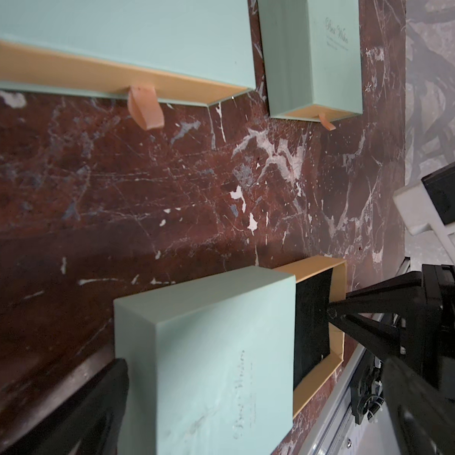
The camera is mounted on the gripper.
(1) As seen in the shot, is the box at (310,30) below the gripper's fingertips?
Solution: no
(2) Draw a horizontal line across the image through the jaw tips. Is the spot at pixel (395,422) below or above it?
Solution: below
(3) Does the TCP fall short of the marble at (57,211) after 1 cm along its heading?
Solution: yes
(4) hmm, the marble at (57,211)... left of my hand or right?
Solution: left
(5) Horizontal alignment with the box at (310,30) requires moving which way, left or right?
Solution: right
